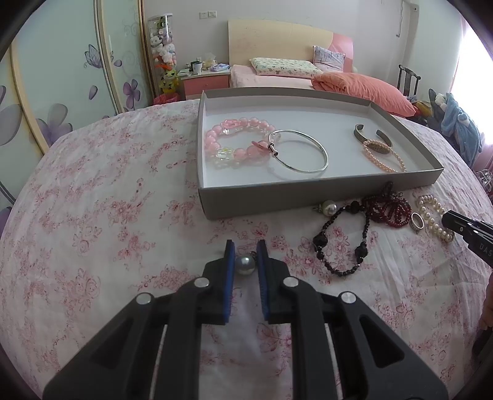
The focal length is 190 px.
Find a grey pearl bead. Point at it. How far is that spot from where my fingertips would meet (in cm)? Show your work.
Where the fingertips would meet: at (245, 250), depth ≈ 13.1 cm
Grey pearl bead: at (243, 263), depth ≈ 11.7 cm
Forward = object depth - fingertip depth = 11.7 - 13.1 = -1.4 cm
Right of the fingertips ≈ -0.1 cm
Down from the fingertips ≈ 0.5 cm
Distance = sqrt(forward^2 + right^2 + down^2) = sqrt((-1.4)^2 + (-0.1)^2 + 0.5^2) = 1.5 cm
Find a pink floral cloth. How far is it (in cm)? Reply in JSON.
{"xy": [107, 222], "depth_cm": 13.8}
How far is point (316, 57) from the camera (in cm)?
152.0
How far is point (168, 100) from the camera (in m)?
1.52
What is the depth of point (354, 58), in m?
1.61
